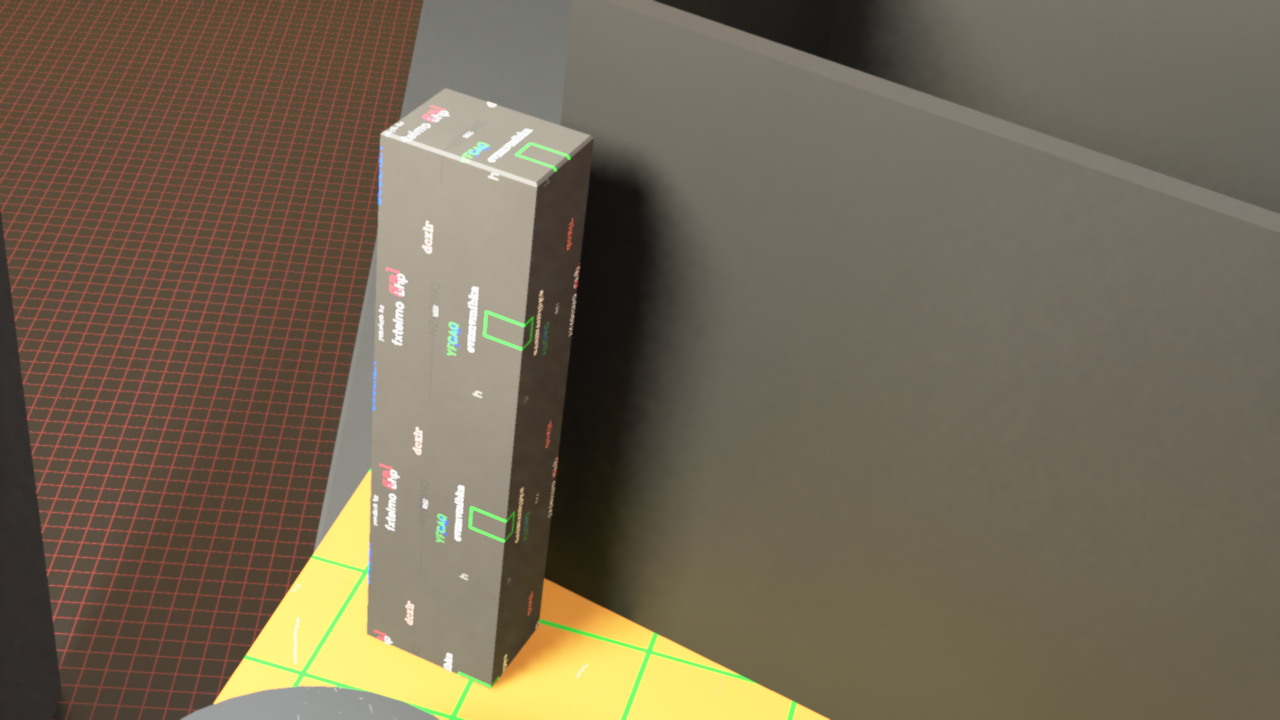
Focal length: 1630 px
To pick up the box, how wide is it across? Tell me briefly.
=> The real-world width of the box is close to 0.058 meters.
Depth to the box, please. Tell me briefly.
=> From the lens, the box is about 0.469 meters away.
